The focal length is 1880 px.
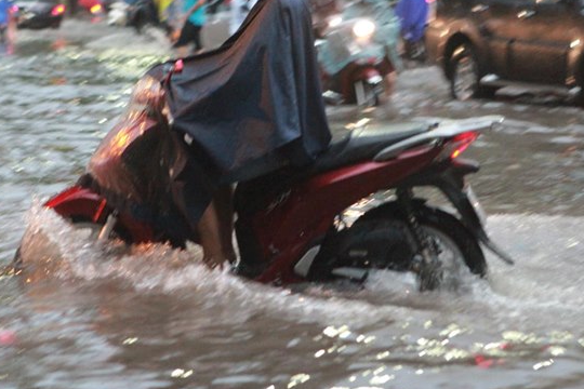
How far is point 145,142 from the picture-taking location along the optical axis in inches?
331

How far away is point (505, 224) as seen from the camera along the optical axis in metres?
10.8

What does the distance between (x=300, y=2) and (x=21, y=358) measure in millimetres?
2037

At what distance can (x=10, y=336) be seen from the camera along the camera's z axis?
25.4ft

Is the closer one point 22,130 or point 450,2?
point 22,130

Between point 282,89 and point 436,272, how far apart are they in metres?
1.03

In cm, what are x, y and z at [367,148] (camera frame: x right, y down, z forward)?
(32, -20, 798)

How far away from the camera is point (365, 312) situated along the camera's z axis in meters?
7.88

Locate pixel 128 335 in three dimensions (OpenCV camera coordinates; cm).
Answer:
(-67, 58, 772)

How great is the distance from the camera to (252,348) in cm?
737

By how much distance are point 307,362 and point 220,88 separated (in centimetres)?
154

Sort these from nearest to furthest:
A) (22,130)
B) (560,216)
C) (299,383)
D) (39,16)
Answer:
(299,383) → (560,216) → (22,130) → (39,16)

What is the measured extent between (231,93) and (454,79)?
14098mm

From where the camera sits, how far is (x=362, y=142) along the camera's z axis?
8026 millimetres

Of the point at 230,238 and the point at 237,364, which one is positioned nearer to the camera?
the point at 237,364

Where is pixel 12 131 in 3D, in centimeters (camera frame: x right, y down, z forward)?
(-265, -60, 1780)

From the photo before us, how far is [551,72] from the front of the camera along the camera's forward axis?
20.0m

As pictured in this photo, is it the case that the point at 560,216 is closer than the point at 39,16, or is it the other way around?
the point at 560,216

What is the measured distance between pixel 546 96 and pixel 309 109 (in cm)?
1407

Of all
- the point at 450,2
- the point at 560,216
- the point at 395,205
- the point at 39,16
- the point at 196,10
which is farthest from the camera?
the point at 39,16

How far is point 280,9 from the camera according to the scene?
26.6 feet

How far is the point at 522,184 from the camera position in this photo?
13.2 meters

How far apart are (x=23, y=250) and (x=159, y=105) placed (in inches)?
52.9
